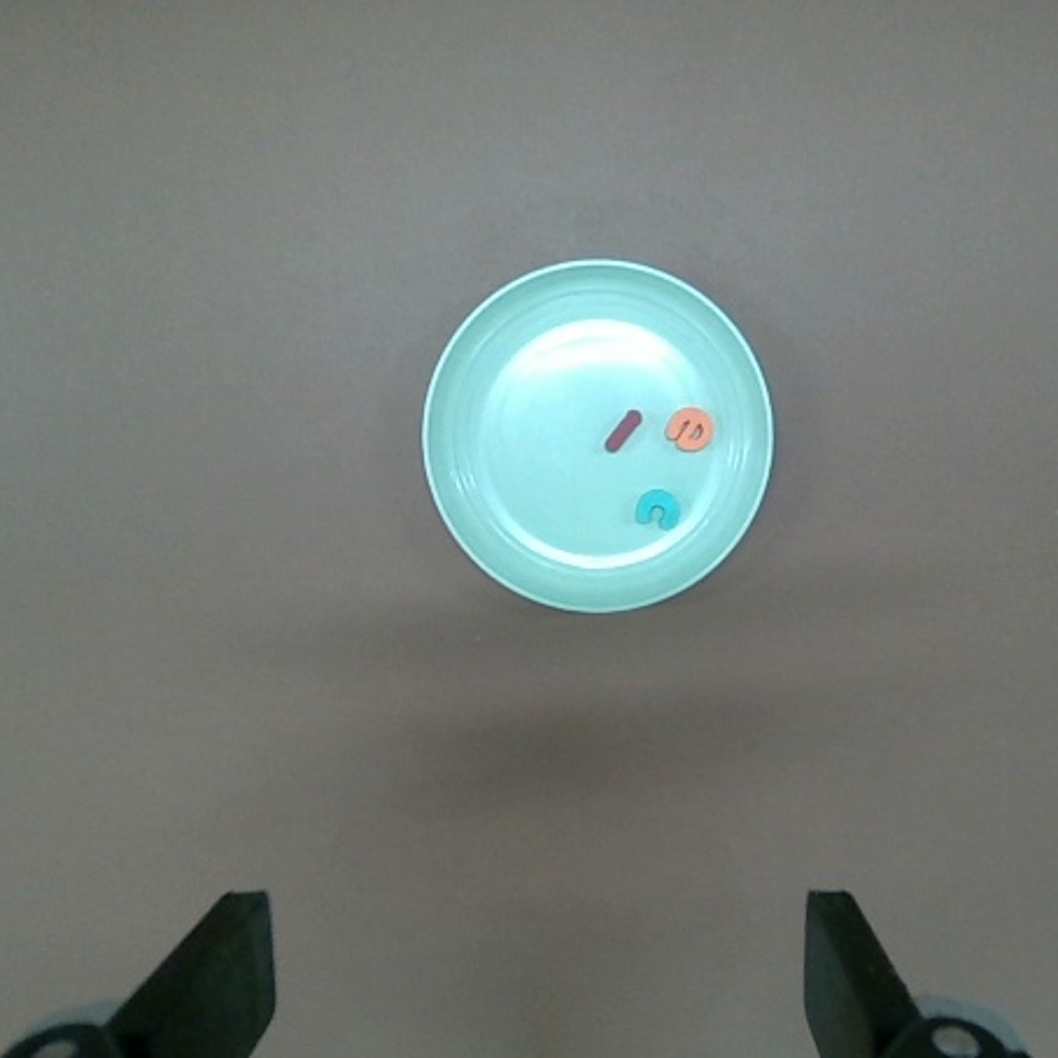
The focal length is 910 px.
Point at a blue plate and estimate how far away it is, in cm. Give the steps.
Position in the image: (583, 343)
Edges: (474, 313), (721, 560)
Span in the image = sqrt((721 - 474)**2 + (560 - 313)**2) = 349 px
Physical span ~ 19.8 cm
Distance from the camera = focal length * physical span / span in the image = 910 * 19.8 / 349 = 51.6 cm
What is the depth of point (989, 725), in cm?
56.8
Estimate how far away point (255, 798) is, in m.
0.569
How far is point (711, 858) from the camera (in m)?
0.580
